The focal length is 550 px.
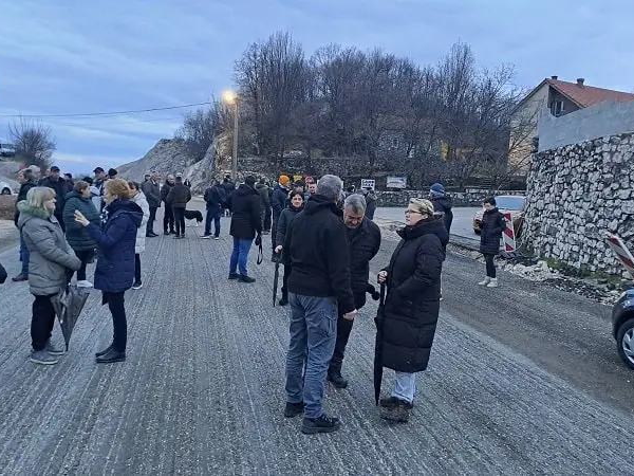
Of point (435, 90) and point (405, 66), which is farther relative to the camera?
point (405, 66)

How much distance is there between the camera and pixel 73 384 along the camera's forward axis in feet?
15.4

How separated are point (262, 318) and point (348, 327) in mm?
2515

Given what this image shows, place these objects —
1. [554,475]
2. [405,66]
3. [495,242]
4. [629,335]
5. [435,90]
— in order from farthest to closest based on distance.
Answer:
[405,66]
[435,90]
[495,242]
[629,335]
[554,475]

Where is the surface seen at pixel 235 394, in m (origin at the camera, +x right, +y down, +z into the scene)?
(-0.70, 1.33, 4.68)

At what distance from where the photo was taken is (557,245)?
43.3ft

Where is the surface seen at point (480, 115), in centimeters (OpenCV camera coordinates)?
(1260, -943, 4243)

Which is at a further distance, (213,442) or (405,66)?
(405,66)

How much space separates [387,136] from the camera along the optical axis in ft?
148

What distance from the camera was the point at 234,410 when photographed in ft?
14.2

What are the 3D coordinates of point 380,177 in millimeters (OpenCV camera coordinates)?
(5067, -4822, 43499)

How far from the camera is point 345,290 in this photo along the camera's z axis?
12.9 feet

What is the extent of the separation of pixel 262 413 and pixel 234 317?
2.98m

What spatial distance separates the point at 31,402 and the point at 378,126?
43.1m

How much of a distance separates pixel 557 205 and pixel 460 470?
452 inches

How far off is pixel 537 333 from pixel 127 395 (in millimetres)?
5257

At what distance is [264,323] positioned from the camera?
7012 millimetres

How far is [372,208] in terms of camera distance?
12664mm

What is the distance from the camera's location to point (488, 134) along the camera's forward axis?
137 feet

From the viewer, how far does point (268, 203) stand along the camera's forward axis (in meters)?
15.9

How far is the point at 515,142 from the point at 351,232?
138ft

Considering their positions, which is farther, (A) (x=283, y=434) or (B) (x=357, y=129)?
(B) (x=357, y=129)

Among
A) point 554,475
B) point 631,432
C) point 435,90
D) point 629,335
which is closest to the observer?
point 554,475
